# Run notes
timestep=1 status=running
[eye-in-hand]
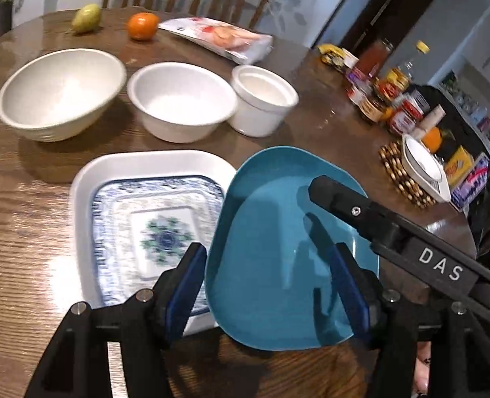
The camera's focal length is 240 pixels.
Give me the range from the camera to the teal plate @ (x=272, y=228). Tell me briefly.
Around 156 millimeters.
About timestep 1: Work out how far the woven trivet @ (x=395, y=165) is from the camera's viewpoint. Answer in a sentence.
The depth is 381 millimeters.
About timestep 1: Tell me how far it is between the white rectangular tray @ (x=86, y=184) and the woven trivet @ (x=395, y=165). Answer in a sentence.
I get 459 millimeters.
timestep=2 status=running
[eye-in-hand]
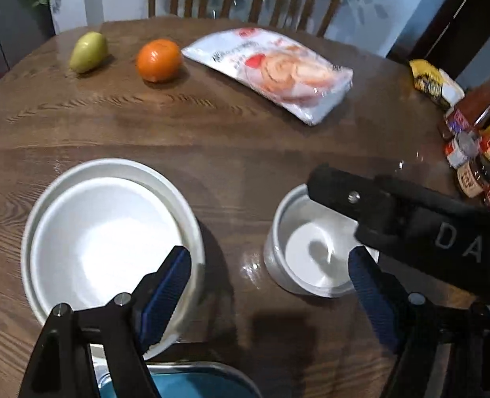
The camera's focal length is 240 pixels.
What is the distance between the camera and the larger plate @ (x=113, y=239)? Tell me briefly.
Roughly 166 millimeters.
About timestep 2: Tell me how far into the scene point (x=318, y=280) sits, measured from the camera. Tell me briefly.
Roughly 198 millimeters from the viewpoint.
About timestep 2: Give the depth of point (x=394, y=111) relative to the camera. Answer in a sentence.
Its depth is about 347 millimeters.
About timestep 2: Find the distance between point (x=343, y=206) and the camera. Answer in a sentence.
Point (x=343, y=206) sits about 99 millimeters away.
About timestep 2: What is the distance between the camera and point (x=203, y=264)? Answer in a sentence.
It's roughly 144 millimeters from the lens.
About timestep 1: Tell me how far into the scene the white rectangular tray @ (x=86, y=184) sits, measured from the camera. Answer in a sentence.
It's about 165 millimeters away.
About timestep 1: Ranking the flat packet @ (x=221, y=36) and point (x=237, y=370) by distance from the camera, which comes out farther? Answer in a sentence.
That's the flat packet @ (x=221, y=36).
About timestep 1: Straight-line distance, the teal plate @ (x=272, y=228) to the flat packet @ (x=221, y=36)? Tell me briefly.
~376 millimeters
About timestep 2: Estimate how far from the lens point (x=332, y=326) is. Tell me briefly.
Maybe 187 millimeters.
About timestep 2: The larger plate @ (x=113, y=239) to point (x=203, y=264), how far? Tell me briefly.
roughly 79 millimeters
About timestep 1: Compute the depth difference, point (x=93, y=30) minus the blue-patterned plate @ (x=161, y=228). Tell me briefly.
138 millimeters farther.
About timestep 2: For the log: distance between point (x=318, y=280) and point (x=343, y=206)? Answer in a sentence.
My estimate is 122 millimeters.
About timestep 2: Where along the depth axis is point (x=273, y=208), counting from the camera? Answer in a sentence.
It's roughly 231 millimeters from the lens.
